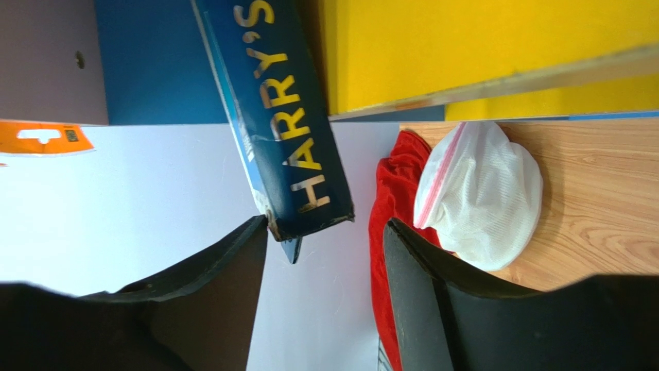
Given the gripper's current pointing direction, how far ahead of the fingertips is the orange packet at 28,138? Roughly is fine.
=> 47 mm
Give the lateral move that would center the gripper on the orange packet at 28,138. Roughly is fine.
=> 157 mm left
